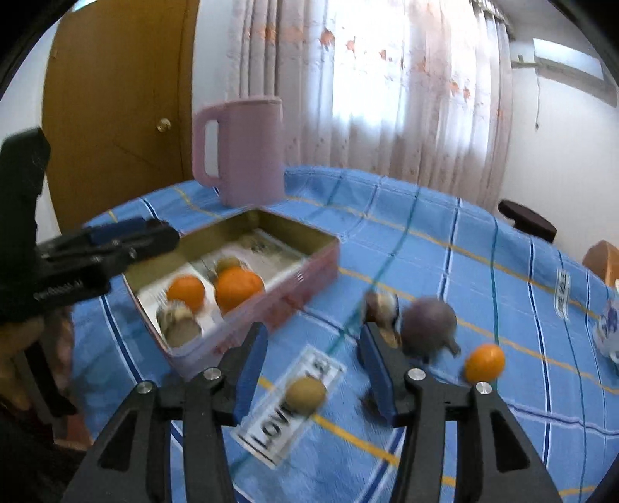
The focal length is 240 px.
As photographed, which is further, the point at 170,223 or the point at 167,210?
the point at 167,210

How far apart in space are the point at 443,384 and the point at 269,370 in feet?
0.431

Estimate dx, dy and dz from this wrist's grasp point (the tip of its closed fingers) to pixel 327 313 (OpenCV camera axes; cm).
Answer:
(1.3, 0.8, 9.1)

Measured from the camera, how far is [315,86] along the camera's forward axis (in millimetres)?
870

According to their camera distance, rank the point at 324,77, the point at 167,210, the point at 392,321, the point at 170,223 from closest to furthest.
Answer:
1. the point at 392,321
2. the point at 170,223
3. the point at 167,210
4. the point at 324,77

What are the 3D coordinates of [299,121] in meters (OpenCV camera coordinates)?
(-0.056, -0.649, 0.924)

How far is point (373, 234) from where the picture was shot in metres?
0.356

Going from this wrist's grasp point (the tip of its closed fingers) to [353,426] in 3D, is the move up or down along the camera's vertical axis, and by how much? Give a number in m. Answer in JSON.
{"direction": "down", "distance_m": 0.071}

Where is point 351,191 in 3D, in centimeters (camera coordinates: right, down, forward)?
(7.5, -14.2, 43.2)

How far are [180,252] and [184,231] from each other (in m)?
0.108

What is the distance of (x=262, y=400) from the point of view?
0.145 metres

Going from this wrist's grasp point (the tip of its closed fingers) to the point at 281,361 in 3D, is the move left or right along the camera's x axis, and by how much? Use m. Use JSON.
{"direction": "left", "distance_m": 0.026}

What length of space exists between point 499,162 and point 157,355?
2577 millimetres

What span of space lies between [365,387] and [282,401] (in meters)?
0.062

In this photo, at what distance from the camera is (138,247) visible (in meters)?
0.111

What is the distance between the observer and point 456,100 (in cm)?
111.3

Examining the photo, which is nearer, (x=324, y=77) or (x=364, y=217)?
(x=364, y=217)

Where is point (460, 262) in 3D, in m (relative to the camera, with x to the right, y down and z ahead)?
(0.218, -0.006, 0.300)

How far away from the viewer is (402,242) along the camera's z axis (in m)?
0.341

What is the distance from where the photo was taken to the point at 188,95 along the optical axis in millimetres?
742

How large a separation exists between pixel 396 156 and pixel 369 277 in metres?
1.270

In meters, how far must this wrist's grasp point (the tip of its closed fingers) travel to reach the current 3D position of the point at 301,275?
0.081

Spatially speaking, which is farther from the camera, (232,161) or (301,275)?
(232,161)

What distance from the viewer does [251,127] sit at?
1.184 ft

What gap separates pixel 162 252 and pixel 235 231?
0.183 m

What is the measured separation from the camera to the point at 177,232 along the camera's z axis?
14.3 centimetres

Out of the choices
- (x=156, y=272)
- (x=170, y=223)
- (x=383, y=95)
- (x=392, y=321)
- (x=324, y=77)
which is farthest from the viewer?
(x=383, y=95)
